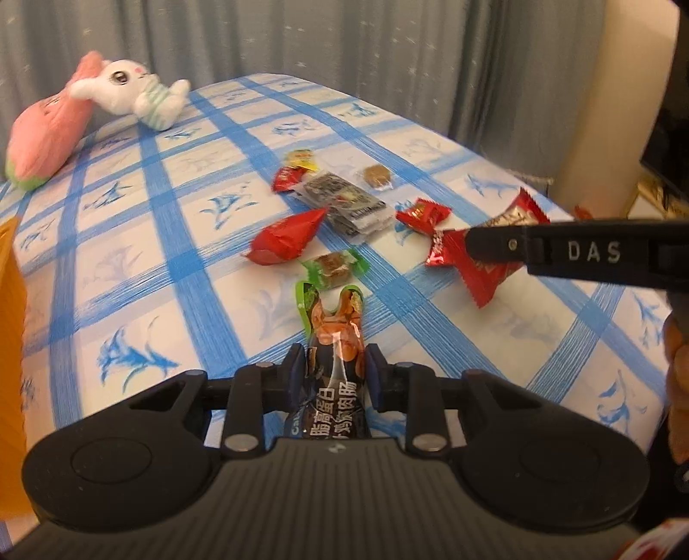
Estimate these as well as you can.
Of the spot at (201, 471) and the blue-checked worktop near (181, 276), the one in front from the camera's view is the spot at (201, 471).
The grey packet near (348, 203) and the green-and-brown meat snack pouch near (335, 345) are one hundred thirty-six millimetres apart.
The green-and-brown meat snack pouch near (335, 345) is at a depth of one hundred forty millimetres.
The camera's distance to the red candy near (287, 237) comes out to two hundred thirteen millimetres.
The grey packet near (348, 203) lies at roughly two hundred forty-five millimetres from the camera.
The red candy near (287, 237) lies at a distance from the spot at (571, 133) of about one thousand three hundred four millimetres.
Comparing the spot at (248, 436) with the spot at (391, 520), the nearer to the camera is the spot at (391, 520).
